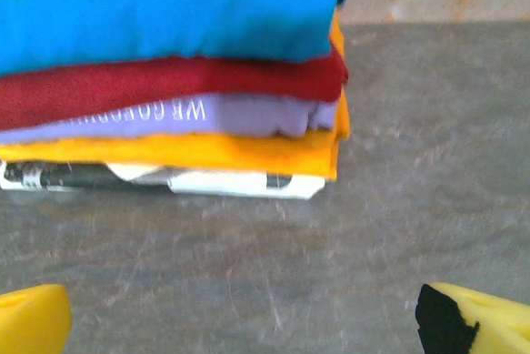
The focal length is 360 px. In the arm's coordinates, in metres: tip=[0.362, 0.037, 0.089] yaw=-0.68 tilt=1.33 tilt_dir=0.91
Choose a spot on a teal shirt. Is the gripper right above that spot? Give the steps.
Teal shirt: pixel (149, 6)
Going straight down, the gripper lands: below the picture
Offset right in the picture ≈ -0.034 m
Offset up in the picture ≈ 0.112 m
Picture right, in the arm's axes = (cos(yaw), sin(yaw)) = (cos(-0.68), sin(-0.68)) = (0.778, -0.629)
Picture up, in the arm's axes = (-sin(yaw), cos(yaw)) = (0.629, 0.778)
Move = offset right × picture right + offset up × picture up = -0.034 × (0.778, -0.629) + 0.112 × (0.629, 0.778) = (0.044, 0.109) m
New position = tip + move = (0.362, 0.037) + (0.044, 0.109) = (0.406, 0.146) m
Distance to move = √(0.044² + 0.109²) = 0.118 m
Lined up (within 0.02 m)? 0.118 ≥ 0.02, so no
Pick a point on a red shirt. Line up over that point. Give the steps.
Red shirt: pixel (131, 88)
Going straight down, the gripper lands: below the picture
Offset right in the picture ≈ -0.054 m
Offset up in the picture ≈ 0.117 m
Picture right, in the arm's axes = (cos(yaw), sin(yaw)) = (cos(-0.68), sin(-0.68)) = (0.778, -0.629)
Picture up, in the arm's axes = (-sin(yaw), cos(yaw)) = (0.629, 0.778)
Move = offset right × picture right + offset up × picture up = -0.054 × (0.778, -0.629) + 0.117 × (0.629, 0.778) = (0.032, 0.125) m
New position = tip + move = (0.362, 0.037) + (0.032, 0.125) = (0.394, 0.162) m
Distance to move = √(0.032² + 0.125²) = 0.129 m
Already lined up (within 0.02 m)? 0.129 ≥ 0.02, so no
